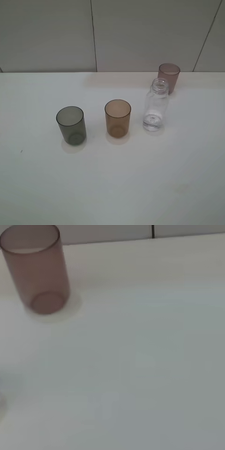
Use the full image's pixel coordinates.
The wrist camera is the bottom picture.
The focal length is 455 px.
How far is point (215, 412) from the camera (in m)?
0.456
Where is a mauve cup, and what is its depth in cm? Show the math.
Position in the image: (35, 267)
Edge pixels: (11, 276), (64, 258)
Apparent size = √((64 − 11)² + (276 − 258)²) = 56 px
True size ≈ 6.6 cm
Distance = focal length × true size ÷ apparent size = 455 × 6.6 ÷ 56 = 53.6 cm
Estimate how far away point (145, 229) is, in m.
0.696
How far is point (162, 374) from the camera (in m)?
0.498
